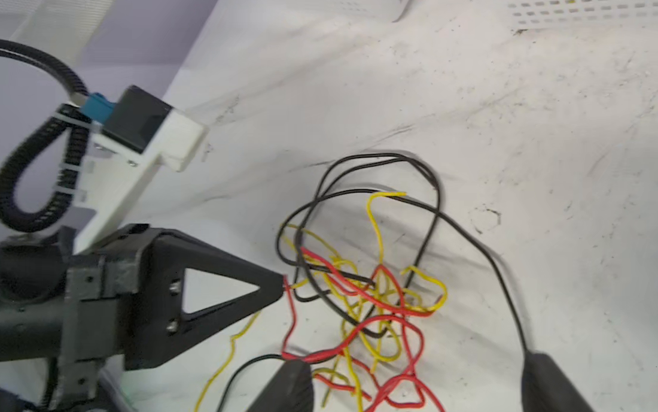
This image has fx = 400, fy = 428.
Which of point (178, 377) and point (472, 56) is at the greater distance from the camera? point (178, 377)
I want the one farther from the camera, point (37, 31) or point (84, 388). point (37, 31)
What's the z-distance of point (596, 177) from the camera? Answer in millimetres. 238
